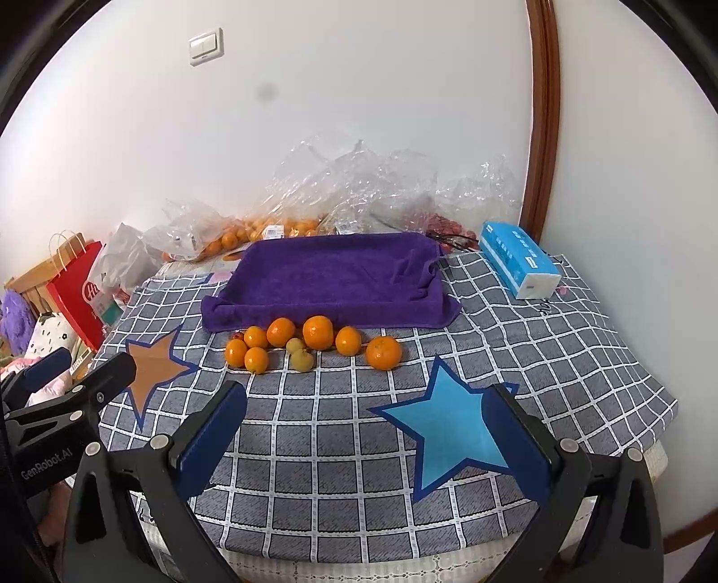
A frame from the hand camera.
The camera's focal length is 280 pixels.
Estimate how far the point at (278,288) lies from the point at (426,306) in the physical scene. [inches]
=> Best guess: 9.6 in.
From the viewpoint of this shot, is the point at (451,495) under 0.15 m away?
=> nope
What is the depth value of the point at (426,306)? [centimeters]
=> 36.0 cm from the camera.
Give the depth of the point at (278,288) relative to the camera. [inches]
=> Close to 17.7 in.
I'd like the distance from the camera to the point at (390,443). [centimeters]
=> Close to 24.7 cm.
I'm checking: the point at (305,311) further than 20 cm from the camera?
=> yep
